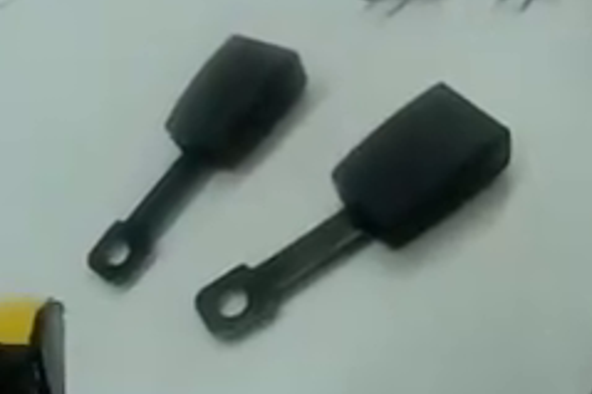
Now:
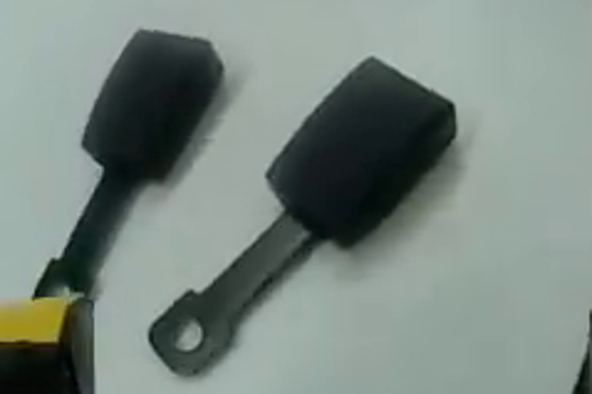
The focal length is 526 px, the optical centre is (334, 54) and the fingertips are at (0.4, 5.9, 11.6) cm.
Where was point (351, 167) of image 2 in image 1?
[409, 176]
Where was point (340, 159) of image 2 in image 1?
[400, 168]
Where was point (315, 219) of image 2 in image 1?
[370, 218]
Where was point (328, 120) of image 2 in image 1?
[394, 132]
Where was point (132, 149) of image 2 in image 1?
[211, 137]
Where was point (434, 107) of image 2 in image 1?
[492, 132]
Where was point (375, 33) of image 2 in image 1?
[448, 64]
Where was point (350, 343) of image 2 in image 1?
[385, 331]
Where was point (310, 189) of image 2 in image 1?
[369, 191]
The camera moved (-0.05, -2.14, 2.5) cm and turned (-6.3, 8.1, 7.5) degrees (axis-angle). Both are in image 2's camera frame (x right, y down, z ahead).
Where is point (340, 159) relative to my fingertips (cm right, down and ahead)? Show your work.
Same point in image 1: (400, 168)
Lens distortion: small
Without the rotation = (400, 168) rotated by (6.3, -8.1, -7.5) degrees = (335, 103)
Parallax in y = 103 - 159 = -56 px
Pixels from centre = 103 - 54 = 49 px
Depth = (focal length · move down - pixels from centre · move ahead) / parallax = (526 · (-2.14) - 49 · 2.5) / (-56) = (-1125.64 - 122.5) / (-56) = -1248.14 / (-56) = 22.3 cm
Right of the camera = (x - centre x) · depth / focal length = (340 - 334) · 22.3 / 526 = 0.3 cm
Down from the camera = (y - centre y) · depth / focal length = (159 - 54) · 22.3 / 526 = 4.5 cm
Offset = (right, down, depth) - fingertips = (0.3, 4.5, 22.3) - (0.4, 5.9, 11.6) = (-0.1, -1.4, 10.7) cm
Between the fingers? no
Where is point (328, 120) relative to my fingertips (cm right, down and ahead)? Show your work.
Same point in image 1: (394, 132)
Lens distortion: small
Without the rotation = (394, 132) rotated by (6.3, -8.1, -7.5) degrees = (325, 70)
Parallax in y = 70 - 120 = -50 px
Pixels from centre = 70 - 54 = 16 px
Depth = (focal length · move down - pixels from centre · move ahead) / parallax = (526 · (-2.14) - 16 · 2.5) / (-50) = (-1125.64 - 40) / (-50) = -1165.64 / (-50) = 23.3 cm
Right of the camera = (x - centre x) · depth / focal length = (328 - 334) · 23.3 / 526 = -0.3 cm
Down from the camera = (y - centre y) · depth / focal length = (120 - 54) · 23.3 / 526 = 2.9 cm
Offset = (right, down, depth) - fingertips = (-0.3, 2.9, 23.3) - (0.4, 5.9, 11.6) = (-0.7, -3.0, 11.7) cm
Between the fingers? no
